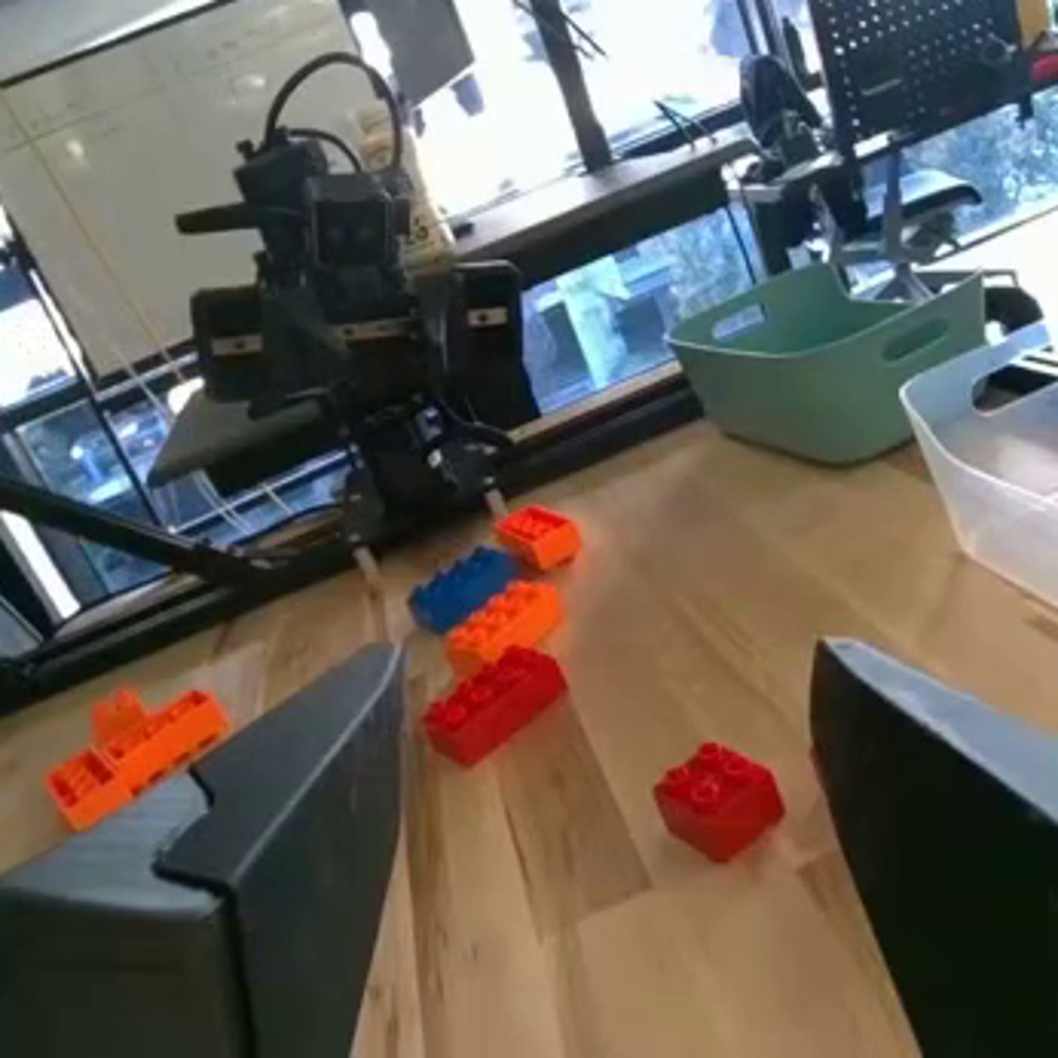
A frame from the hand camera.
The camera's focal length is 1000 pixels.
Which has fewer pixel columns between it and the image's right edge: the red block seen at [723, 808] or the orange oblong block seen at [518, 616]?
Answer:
the red block
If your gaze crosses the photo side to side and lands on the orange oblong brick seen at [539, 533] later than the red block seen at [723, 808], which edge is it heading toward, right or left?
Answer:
left
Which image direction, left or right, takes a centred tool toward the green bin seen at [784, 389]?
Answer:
right
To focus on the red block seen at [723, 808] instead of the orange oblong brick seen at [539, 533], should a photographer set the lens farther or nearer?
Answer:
nearer
